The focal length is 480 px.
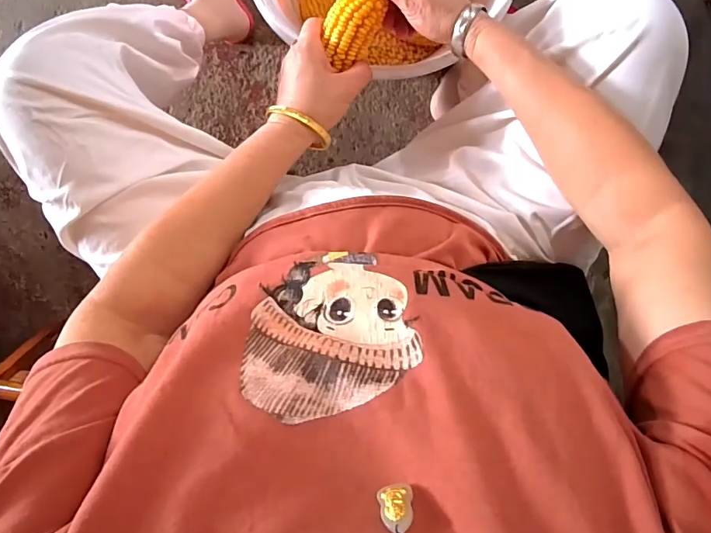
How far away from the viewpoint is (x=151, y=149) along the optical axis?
1.417 feet

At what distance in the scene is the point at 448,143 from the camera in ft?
1.522

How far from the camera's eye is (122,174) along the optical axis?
408 millimetres

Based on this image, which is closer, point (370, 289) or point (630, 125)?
point (370, 289)

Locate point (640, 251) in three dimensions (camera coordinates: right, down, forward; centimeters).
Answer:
(20.2, -0.6, 29.6)

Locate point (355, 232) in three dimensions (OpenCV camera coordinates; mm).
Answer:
(0, -24, 344)

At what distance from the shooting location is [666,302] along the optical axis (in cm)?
25.4

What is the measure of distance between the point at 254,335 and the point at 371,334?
0.203 feet

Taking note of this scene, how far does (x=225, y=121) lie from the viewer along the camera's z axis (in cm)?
83.0

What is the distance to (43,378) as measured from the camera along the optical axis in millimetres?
250

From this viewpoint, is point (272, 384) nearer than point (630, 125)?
Yes

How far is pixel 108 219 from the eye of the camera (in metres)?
0.417

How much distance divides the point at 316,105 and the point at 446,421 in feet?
0.947

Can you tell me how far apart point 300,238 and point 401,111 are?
54.2cm

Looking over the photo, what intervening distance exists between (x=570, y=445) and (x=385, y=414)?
8.5cm

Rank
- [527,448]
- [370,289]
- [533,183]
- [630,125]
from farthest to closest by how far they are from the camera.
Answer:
[533,183] > [630,125] > [370,289] > [527,448]

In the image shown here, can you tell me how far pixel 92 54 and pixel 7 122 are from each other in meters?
0.117

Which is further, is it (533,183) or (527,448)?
(533,183)

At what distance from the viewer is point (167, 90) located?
0.551m

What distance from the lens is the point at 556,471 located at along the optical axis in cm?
17.6

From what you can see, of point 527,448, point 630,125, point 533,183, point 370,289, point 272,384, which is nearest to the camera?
point 527,448

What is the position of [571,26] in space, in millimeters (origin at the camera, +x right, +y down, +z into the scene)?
(202, -212, 364)

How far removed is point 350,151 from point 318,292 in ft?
2.010
